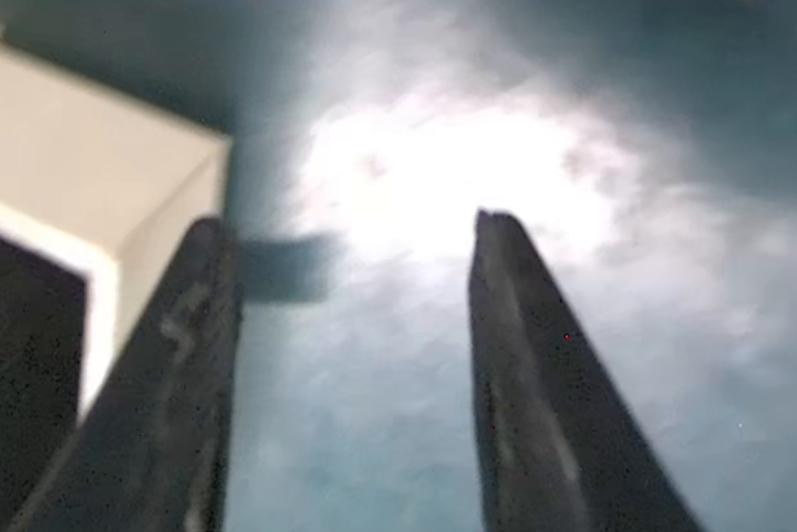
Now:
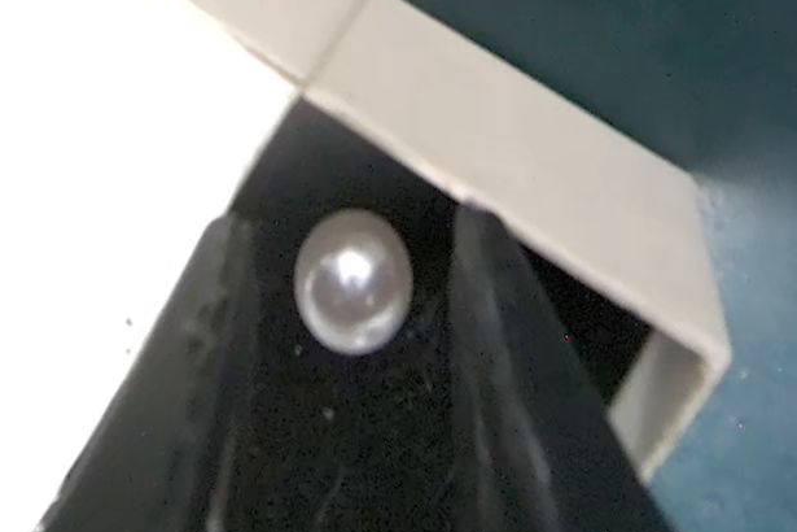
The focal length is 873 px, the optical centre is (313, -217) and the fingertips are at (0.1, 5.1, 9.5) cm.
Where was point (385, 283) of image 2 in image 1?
out of view
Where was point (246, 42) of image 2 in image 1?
out of view
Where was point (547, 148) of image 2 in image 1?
[65, 141]
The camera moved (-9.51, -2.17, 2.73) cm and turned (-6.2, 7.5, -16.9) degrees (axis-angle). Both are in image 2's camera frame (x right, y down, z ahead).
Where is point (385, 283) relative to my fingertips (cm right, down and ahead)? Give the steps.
In image 1: out of view, so can't triangulate
Depth ~ 9.6 cm
Right of the camera ~ 0.8 cm
Down from the camera ~ 5.1 cm
Offset = (right, down, depth) - fingertips = (0.8, 5.1, 9.6) - (0.1, 5.1, 9.5) = (0.7, 0.0, 0.1) cm
If I closed now, would that point be between the fingertips? yes
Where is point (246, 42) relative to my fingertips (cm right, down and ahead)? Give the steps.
In image 1: out of view, so can't triangulate
Depth ~ 9.5 cm
Right of the camera ~ -0.7 cm
Down from the camera ~ 2.6 cm
Offset = (right, down, depth) - fingertips = (-0.7, 2.6, 9.5) - (0.1, 5.1, 9.5) = (-0.8, -2.5, 0.0) cm
If I closed now, would that point be between the fingertips? no
